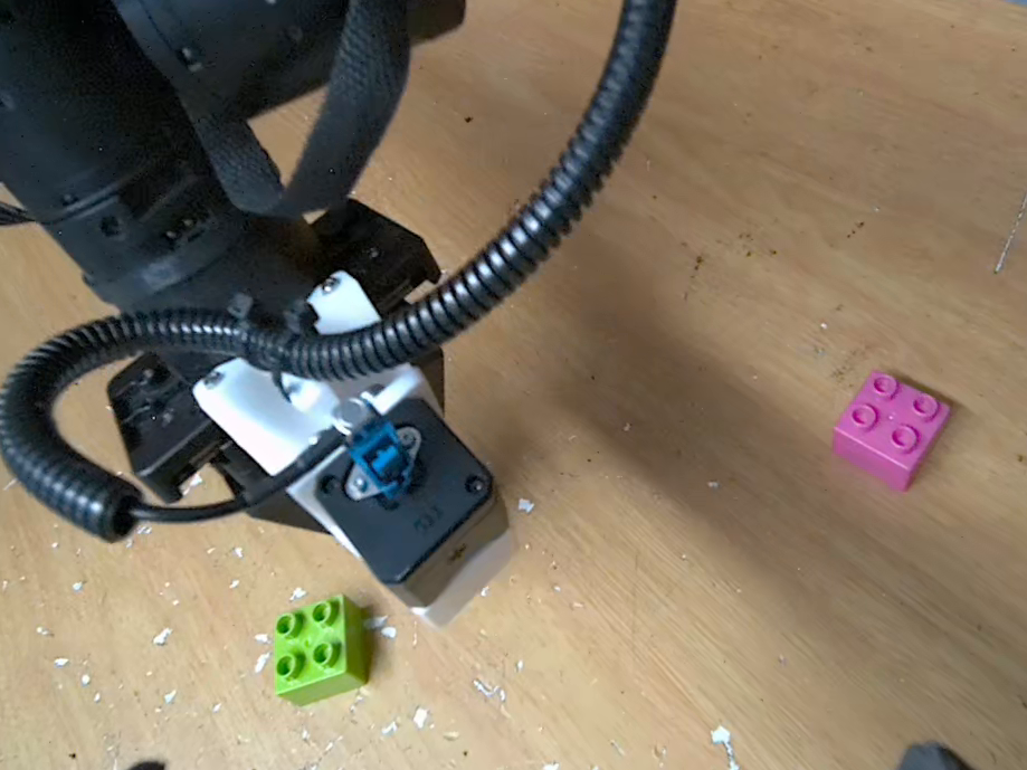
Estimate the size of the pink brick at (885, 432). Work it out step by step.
Real span ≈ 3.6 cm
Endpoints: (864, 468), (914, 386)
Span in the image = √((914 − 864)² + (468 − 386)²) = 96 px
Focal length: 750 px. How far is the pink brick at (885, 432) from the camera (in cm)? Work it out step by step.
Distance = focal length × real span ÷ span in the image = 750 × 3.6 ÷ 96 = 28.1 cm
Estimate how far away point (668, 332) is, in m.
0.365
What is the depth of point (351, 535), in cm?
16.3
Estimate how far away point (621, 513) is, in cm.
32.2
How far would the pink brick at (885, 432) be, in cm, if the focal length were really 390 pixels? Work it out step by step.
Distance = focal length × real span ÷ span in the image = 390 × 3.6 ÷ 96 = 14.6 cm
